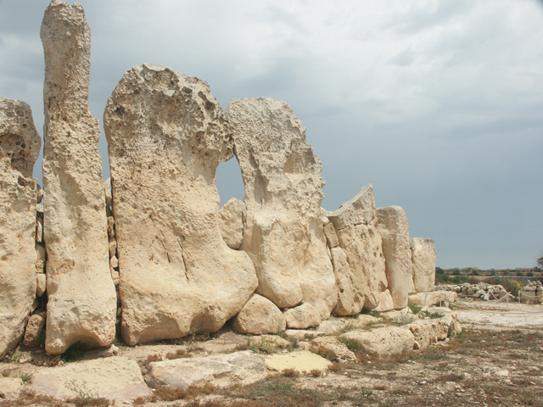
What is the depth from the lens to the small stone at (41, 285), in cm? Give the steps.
Opposite edges: (41, 273), (41, 297)
Actual size across the line of sight ≈ 28.7 cm
Size in the image = 297 - 273 = 24 px
Focal length ≈ 500 px
Depth = focal length * actual size / size in the image = 500 * 28.7 / 24 = 597.9 cm
